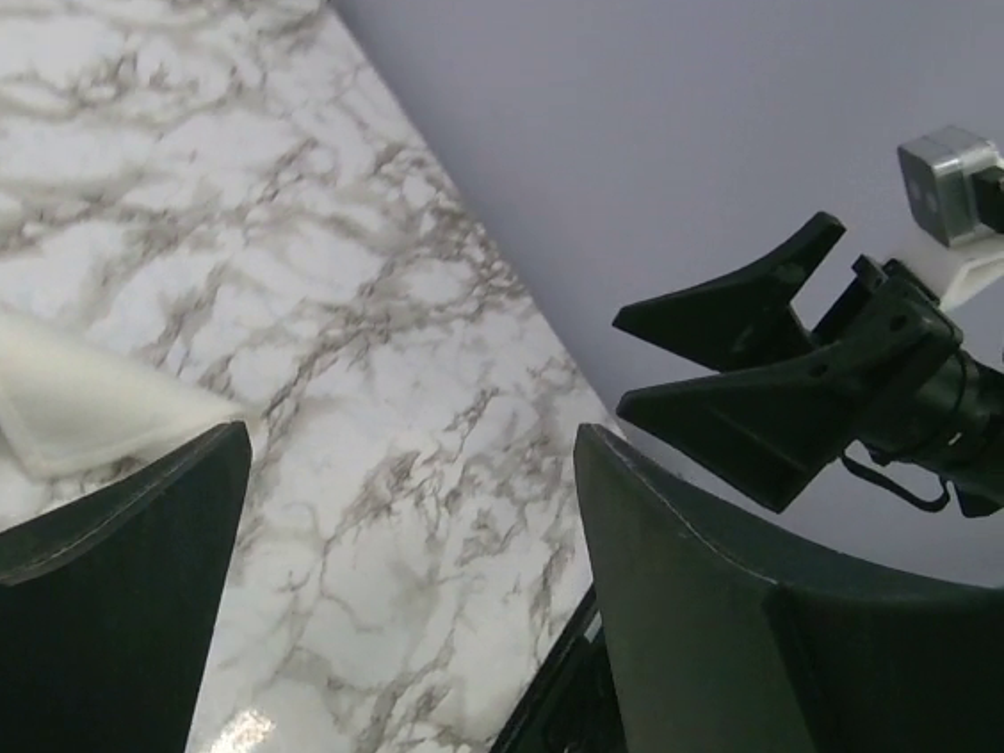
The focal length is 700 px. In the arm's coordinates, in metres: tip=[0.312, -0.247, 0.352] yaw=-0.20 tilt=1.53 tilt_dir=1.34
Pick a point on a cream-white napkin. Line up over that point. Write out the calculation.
Cream-white napkin: at (75, 406)
Spot straight below the gripper: (32, 692)
Gap right in the image ≈ -0.031 m, ignoring height (the point only appears right of the landing spot because of the viewpoint)
Gap up in the image ≈ 0.148 m
Image right, in the arm's axes = (cos(yaw), sin(yaw)) = (cos(-0.20), sin(-0.20)) = (0.980, -0.199)
Image up, in the arm's axes = (-sin(yaw), cos(yaw)) = (0.199, 0.980)
Move = gap right × image right + gap up × image up = -0.031 × (0.980, -0.199) + 0.148 × (0.199, 0.980) = (-0.001, 0.151) m
Goal = tip + move = (0.312, -0.247) + (-0.001, 0.151) = (0.311, -0.096) m
Distance to move = √((-0.001)² + 0.151²) = 0.151 m
Already lined up (within 0.02 m)? 0.151 ≥ 0.02, so no
